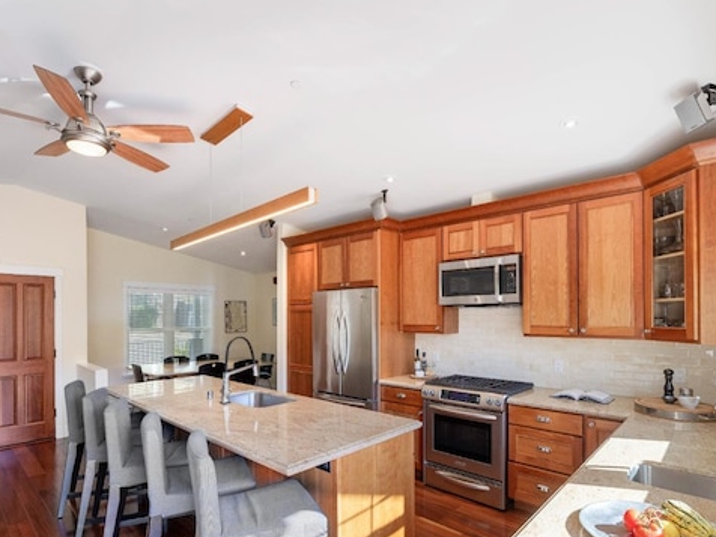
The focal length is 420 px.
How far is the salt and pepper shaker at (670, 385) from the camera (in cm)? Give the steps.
Edges: (667, 368), (669, 403)
Physical size: about 22.5 cm
Apparent size = sqrt((669 - 667)^2 + (403 - 368)^2) = 35 px
Distance from the camera = focal length * physical size / apparent size = 420 * 22.5 / 35 = 270.0 cm
